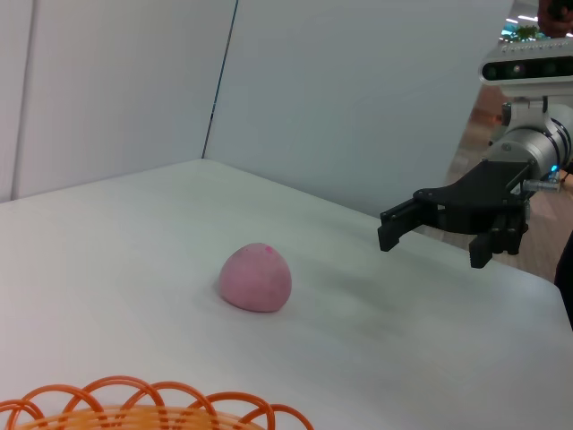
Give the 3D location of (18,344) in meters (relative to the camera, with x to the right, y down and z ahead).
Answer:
(-0.170, 0.082, 0.357)

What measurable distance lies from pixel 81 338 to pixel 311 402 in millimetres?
165

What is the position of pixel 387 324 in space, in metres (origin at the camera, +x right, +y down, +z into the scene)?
(0.101, 0.101, 0.519)

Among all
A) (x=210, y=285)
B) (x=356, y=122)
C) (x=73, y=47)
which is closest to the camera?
(x=210, y=285)

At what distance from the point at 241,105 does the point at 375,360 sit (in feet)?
1.833

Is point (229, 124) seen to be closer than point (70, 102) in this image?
No

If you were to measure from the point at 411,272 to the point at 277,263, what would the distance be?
0.823ft

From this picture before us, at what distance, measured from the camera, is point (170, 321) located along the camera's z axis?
1.405 feet

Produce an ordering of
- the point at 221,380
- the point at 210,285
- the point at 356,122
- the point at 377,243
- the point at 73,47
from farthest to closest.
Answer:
the point at 356,122
the point at 377,243
the point at 73,47
the point at 210,285
the point at 221,380

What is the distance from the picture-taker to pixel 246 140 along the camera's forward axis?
35.87 inches

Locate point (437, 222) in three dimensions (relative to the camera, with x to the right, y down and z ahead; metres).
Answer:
(0.125, 0.004, 0.437)

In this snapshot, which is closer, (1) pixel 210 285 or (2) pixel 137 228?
(1) pixel 210 285

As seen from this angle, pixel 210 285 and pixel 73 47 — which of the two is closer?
pixel 210 285

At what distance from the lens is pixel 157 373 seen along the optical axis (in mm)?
365

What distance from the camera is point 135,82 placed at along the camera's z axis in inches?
27.13

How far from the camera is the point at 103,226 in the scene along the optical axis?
56.4 cm

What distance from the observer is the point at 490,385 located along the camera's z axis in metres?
0.462

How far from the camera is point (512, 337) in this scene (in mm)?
566

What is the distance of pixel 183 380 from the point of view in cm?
36.6

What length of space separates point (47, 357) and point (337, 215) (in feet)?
1.737

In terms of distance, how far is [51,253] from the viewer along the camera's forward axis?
483 mm

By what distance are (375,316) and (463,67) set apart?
45.0 centimetres

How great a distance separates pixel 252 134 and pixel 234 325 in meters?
0.513
